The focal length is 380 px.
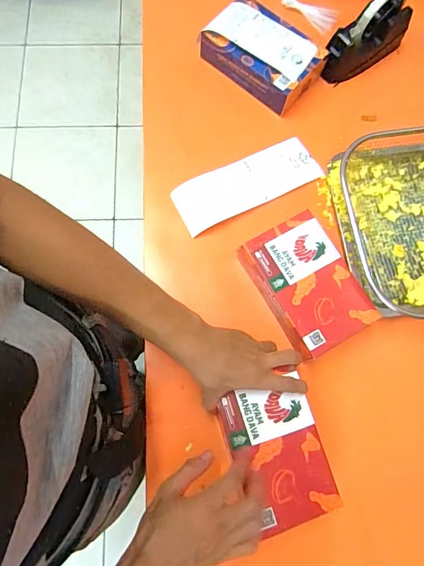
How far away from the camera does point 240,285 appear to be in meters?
0.56

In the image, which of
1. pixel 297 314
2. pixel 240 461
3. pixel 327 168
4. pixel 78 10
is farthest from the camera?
pixel 78 10

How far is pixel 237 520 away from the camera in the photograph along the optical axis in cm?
38.5

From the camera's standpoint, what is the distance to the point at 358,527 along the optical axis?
52.3 cm

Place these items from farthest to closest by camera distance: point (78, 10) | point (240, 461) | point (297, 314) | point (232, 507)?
point (78, 10) → point (297, 314) → point (240, 461) → point (232, 507)

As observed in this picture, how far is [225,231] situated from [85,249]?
0.895 feet

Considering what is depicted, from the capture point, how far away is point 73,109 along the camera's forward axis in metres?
1.42

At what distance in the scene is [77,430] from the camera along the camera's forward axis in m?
0.27

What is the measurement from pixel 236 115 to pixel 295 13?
0.811 ft

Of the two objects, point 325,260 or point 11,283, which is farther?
point 325,260

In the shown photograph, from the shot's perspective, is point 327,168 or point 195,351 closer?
point 195,351

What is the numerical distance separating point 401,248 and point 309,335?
0.22 metres

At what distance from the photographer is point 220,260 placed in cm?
56.6

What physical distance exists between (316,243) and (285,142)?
0.632 ft

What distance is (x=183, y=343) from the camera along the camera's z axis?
389 mm

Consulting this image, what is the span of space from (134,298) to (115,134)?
4.202ft

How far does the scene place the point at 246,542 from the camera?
39.1cm

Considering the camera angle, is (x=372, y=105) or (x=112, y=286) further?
(x=372, y=105)

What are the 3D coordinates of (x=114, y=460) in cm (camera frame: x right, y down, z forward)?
(-9.3, 16.9, 36.4)

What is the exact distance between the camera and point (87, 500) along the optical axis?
1.142 ft

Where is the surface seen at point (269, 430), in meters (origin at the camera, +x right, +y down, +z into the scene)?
(0.068, 0.176, 0.466)

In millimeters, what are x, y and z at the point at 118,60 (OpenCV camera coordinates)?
(-373, -886, 1481)

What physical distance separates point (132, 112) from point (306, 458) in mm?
1337
